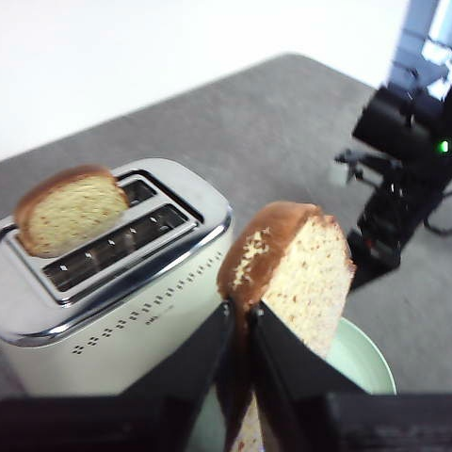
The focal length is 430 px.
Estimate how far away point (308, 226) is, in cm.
14.6
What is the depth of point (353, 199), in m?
0.757
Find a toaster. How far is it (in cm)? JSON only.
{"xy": [83, 320], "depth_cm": 35.3}
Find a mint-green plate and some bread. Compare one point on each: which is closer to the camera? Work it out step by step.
Mint-green plate: at (353, 355), depth ≈ 51.5 cm
Bread: at (77, 204), depth ≈ 41.0 cm
Compare the depths: 41.0 < 51.5
Closer: bread
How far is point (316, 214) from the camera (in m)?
0.151
